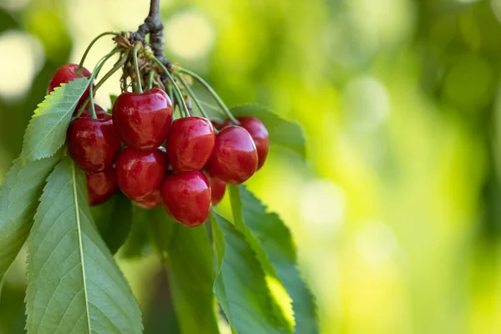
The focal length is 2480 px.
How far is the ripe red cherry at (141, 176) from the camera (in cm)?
99.1
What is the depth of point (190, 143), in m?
0.991
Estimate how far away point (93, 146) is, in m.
0.986
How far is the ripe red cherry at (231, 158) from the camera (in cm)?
100.7
